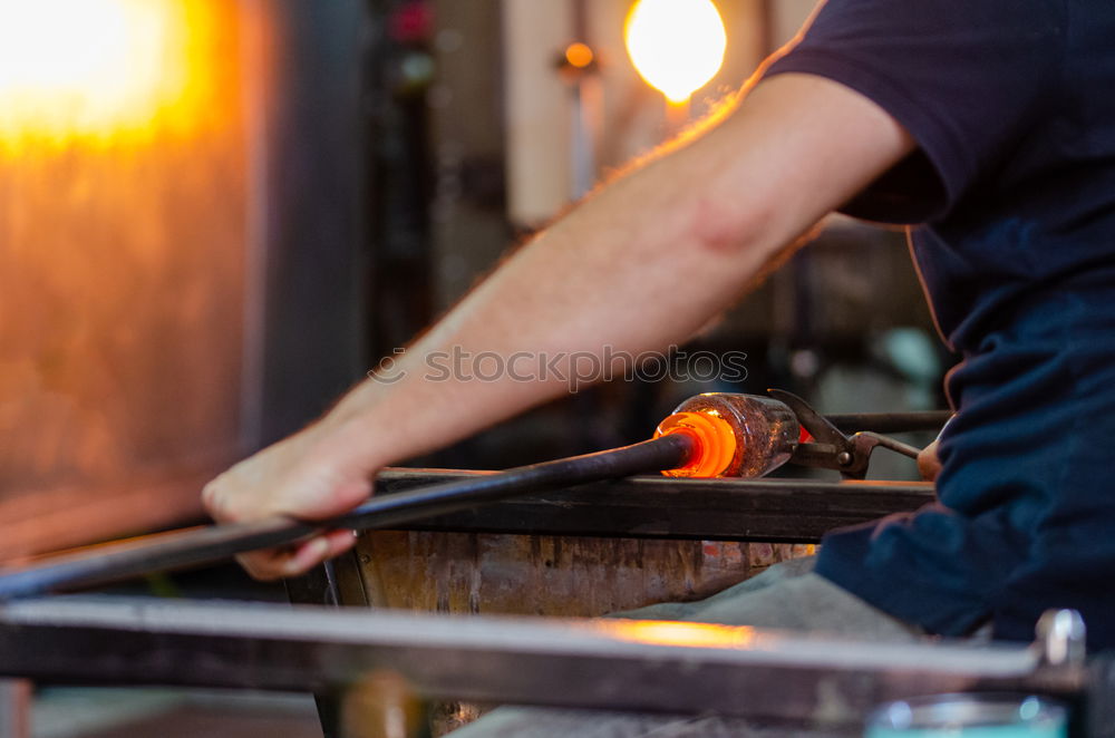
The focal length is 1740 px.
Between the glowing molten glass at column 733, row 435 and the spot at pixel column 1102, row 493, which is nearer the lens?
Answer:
the spot at pixel column 1102, row 493
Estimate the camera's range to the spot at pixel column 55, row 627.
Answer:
105.9 cm
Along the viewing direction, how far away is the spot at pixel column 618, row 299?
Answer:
115.5 cm
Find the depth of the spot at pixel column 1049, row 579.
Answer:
114.7 cm
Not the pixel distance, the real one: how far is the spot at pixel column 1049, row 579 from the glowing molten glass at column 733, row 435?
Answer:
46.7 cm
